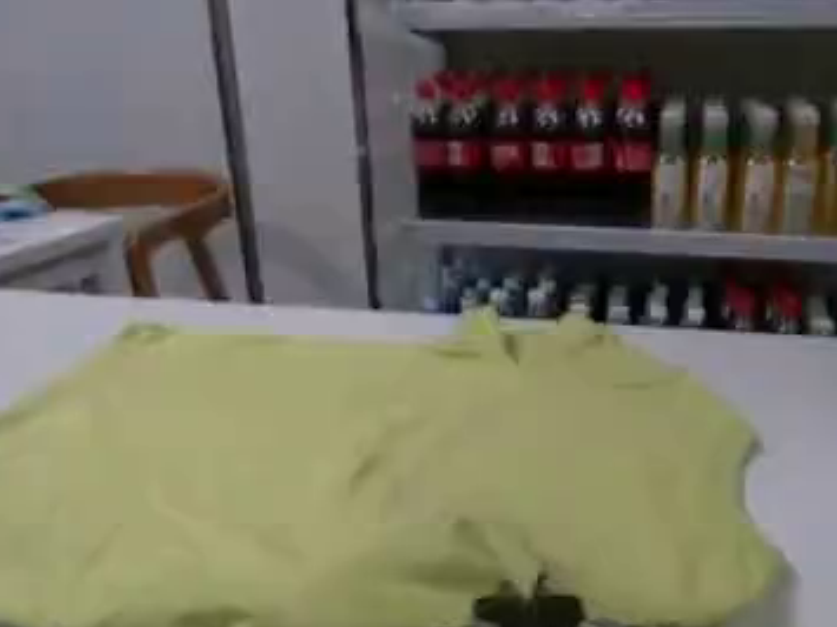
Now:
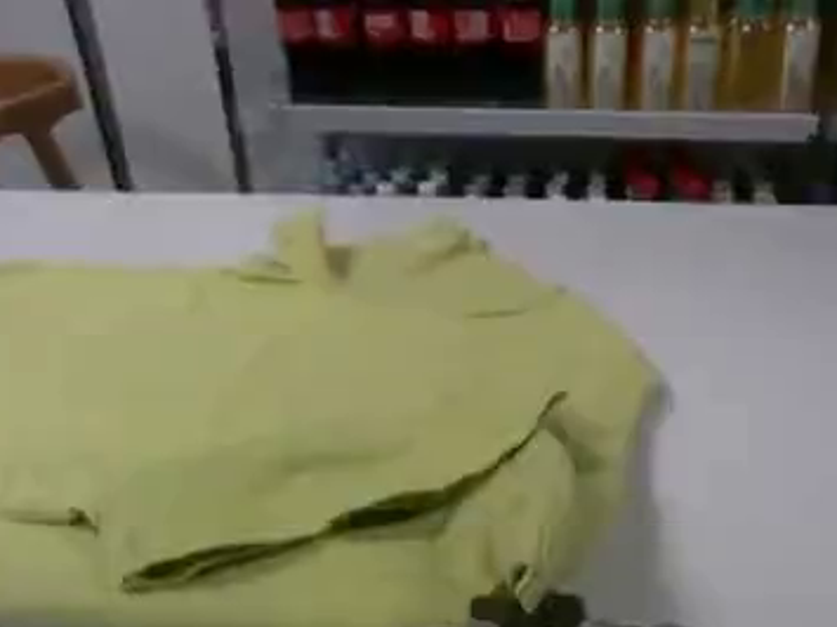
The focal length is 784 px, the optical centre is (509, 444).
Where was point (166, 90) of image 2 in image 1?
[302, 200]
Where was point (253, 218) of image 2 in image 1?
[413, 333]
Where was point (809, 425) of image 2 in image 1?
out of view
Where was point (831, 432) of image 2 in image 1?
out of view
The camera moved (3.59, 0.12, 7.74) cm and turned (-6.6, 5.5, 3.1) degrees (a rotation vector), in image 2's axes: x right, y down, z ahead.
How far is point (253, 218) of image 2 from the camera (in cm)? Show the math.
Match in image 1: (413, 333)
Lens distortion: small
With the camera's turn undone = (413, 333) rotated by (6.6, -5.5, -3.1) degrees = (324, 244)
Shift in x = 324 - 253 = 71 px
Pixels from centre = 324 - 509 = -185 px
Depth = (focal length * move right - pixels from centre * move ahead) / shift = (784 * 3.59 - (-185) * 7.74) / 71 = (2814.56 - (-1431.9)) / 71 = 4246.46 / 71 = 59.8 cm
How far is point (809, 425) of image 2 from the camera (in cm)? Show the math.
Match in image 1: out of view, so can't triangulate
Depth by eye ~ 34.4 cm
